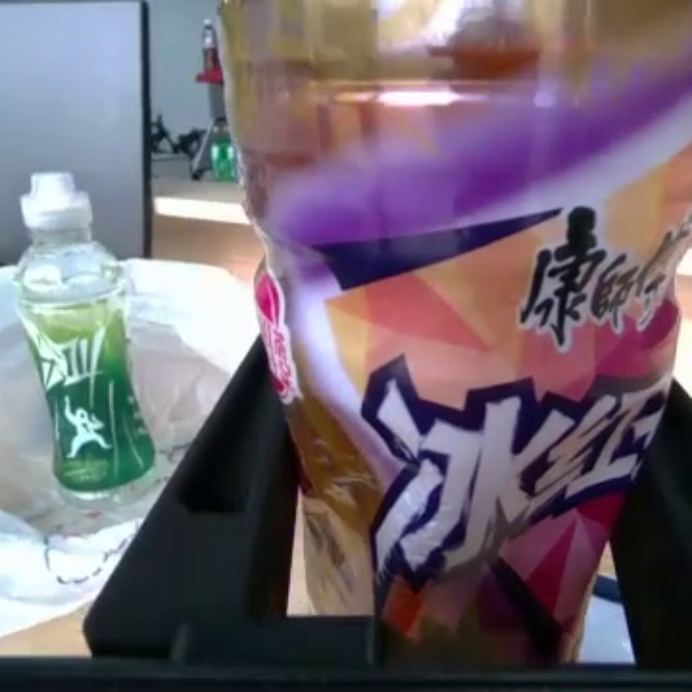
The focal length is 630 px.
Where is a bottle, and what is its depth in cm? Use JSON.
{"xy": [68, 271], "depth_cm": 41.2}
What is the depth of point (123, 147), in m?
0.701
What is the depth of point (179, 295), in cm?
54.2
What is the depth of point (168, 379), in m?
0.546
